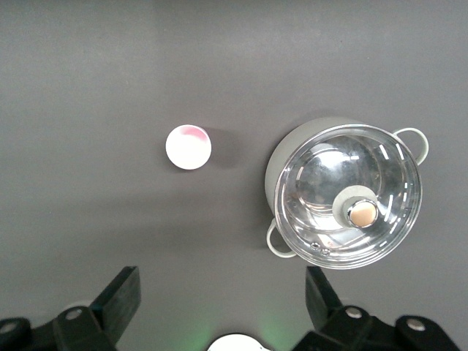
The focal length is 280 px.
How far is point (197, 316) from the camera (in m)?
0.665
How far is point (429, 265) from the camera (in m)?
0.639
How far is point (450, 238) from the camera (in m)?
0.622
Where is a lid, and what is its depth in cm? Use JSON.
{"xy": [348, 191], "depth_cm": 41.4}
